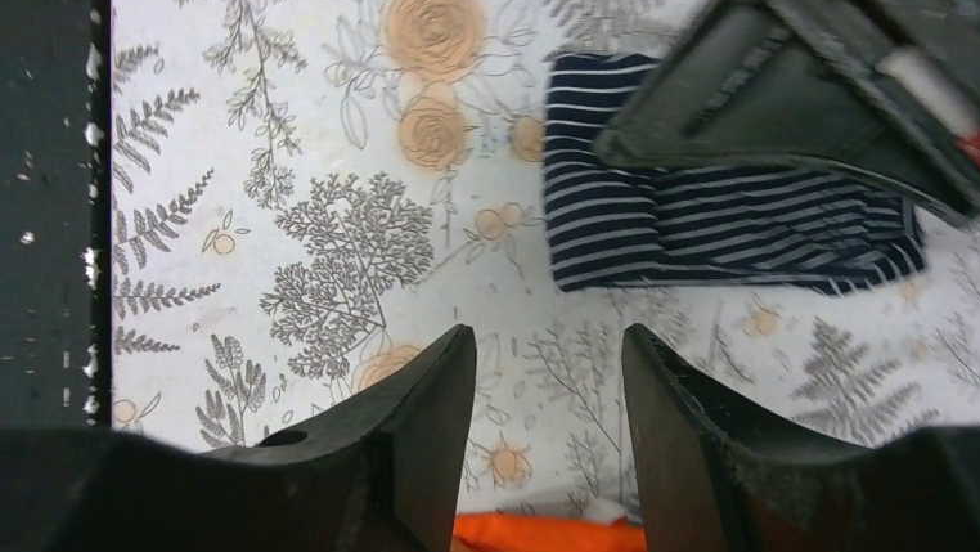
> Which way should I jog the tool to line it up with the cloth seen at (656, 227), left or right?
right
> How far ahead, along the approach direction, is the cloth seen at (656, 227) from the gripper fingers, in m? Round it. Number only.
0.07
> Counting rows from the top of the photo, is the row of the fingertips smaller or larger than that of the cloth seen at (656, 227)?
larger
